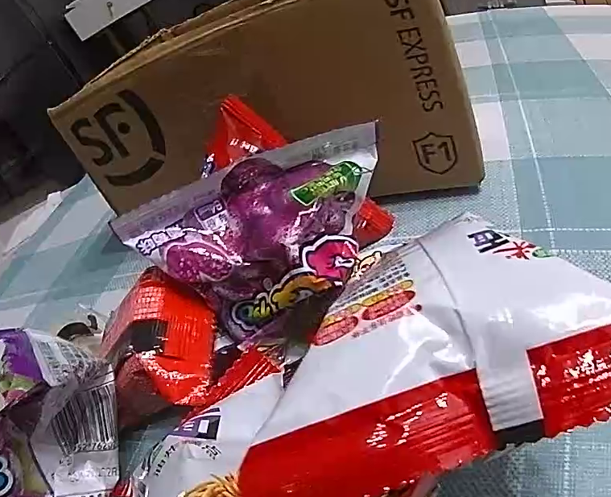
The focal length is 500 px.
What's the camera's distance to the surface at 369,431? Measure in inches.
2.9 in
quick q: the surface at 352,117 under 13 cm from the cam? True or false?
False
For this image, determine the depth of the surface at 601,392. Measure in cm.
6.7 cm
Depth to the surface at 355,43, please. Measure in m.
0.185 m
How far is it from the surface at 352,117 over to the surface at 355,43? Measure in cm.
3.5 cm
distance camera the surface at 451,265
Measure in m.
0.094 m
